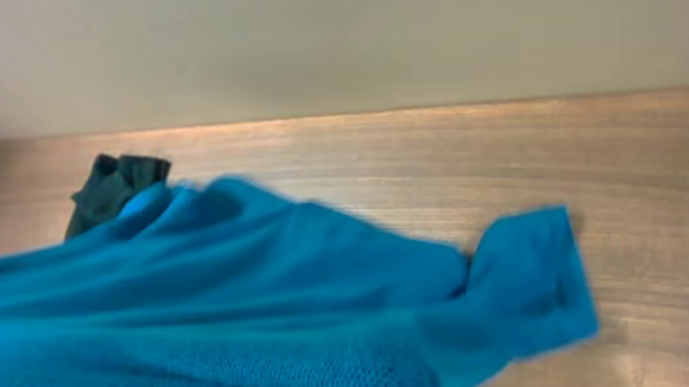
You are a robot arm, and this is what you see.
Tell me if pixel 27,12 is beyond 37 centimetres from the camera. (Y/N)
Y

Tell me if pixel 139,115 is beyond 110 centimetres from the camera. (Y/N)
N

Tell me if pixel 80,76 is beyond 32 centimetres from the camera. (Y/N)
Y

